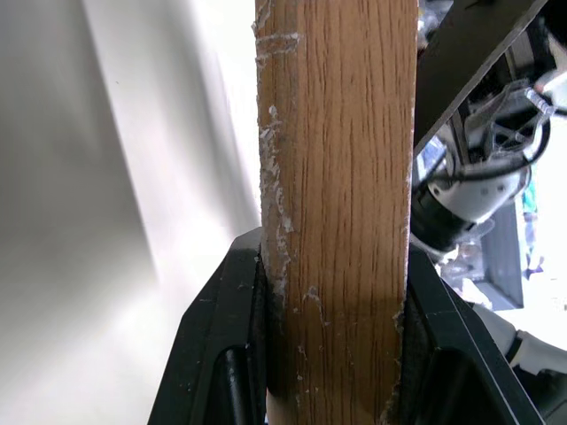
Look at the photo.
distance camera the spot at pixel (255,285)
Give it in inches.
2.7 inches
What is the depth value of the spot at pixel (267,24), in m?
0.062 metres
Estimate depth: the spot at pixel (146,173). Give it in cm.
15.9 centimetres
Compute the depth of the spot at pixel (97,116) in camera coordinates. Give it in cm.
12.9 centimetres
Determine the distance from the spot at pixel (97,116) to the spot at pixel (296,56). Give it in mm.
99 millimetres
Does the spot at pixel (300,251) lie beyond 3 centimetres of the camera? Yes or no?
Yes
